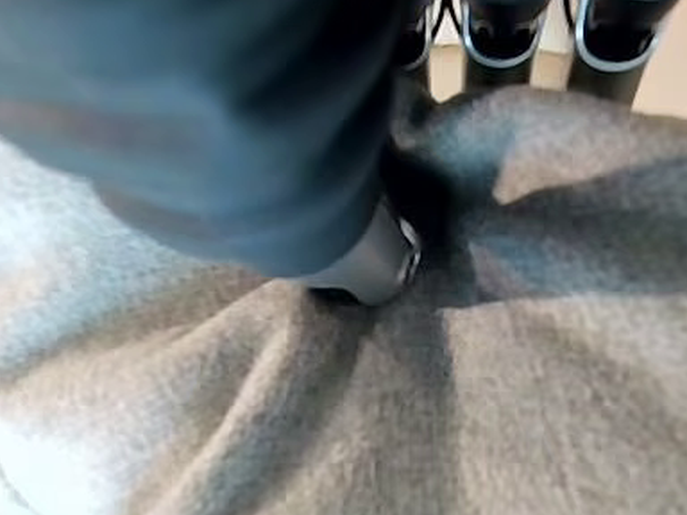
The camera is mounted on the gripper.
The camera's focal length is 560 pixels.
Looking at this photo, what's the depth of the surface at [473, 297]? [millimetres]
98 mm
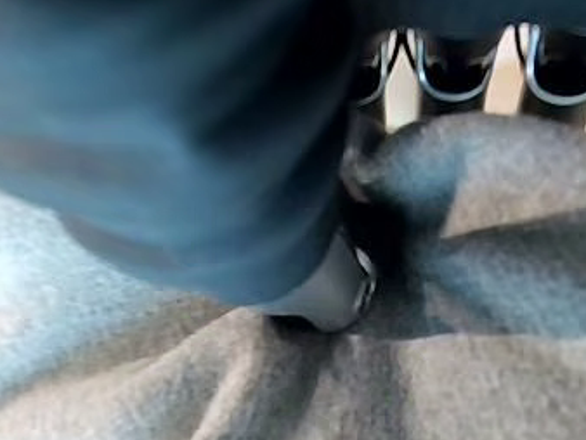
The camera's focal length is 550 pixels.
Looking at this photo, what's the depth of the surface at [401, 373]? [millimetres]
95 mm
